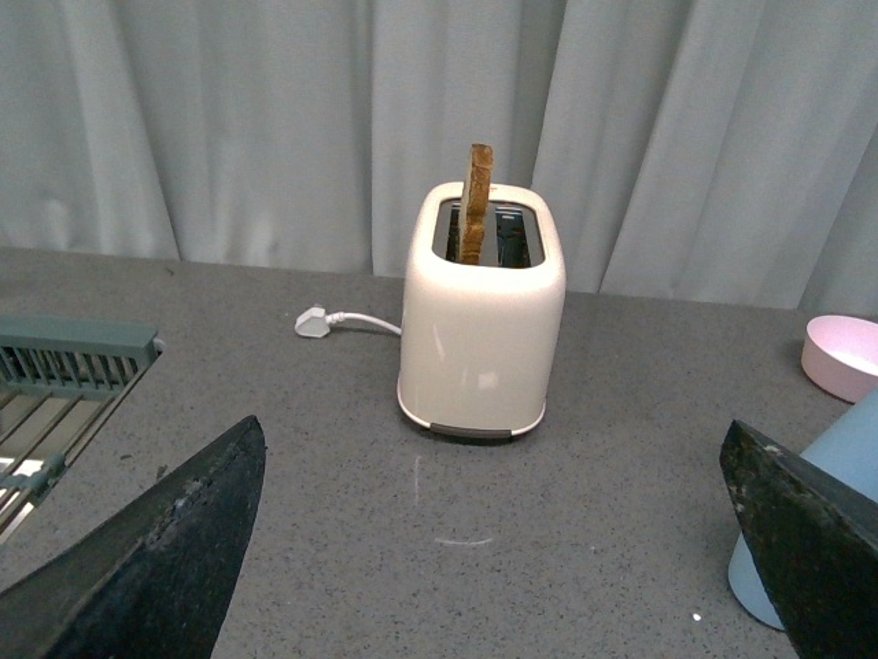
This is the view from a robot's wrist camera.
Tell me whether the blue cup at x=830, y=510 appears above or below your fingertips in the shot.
below
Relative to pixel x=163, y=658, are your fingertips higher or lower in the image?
higher
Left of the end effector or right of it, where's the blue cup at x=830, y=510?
right
